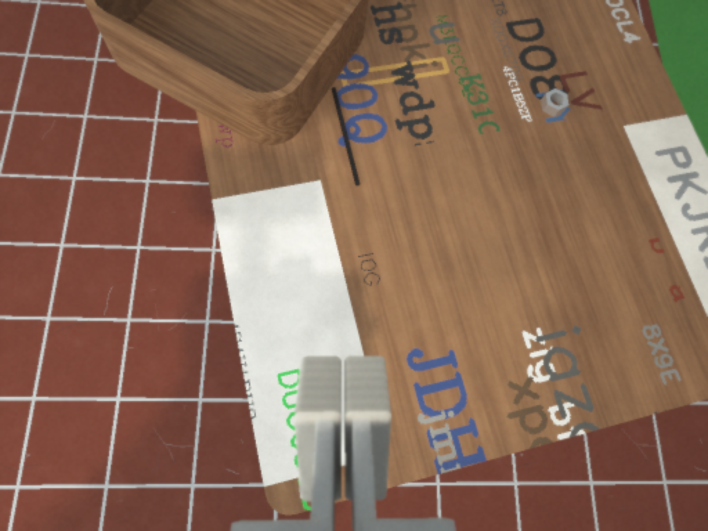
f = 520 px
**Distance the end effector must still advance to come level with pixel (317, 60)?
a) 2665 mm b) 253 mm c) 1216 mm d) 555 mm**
b

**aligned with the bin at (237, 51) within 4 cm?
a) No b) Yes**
a

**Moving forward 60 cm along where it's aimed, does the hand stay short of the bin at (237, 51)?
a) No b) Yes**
a

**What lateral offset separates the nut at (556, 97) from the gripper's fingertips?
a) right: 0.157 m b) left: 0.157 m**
a

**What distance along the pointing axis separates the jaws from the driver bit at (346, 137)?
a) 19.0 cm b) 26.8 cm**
b

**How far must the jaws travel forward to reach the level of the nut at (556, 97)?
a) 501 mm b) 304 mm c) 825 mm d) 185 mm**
b

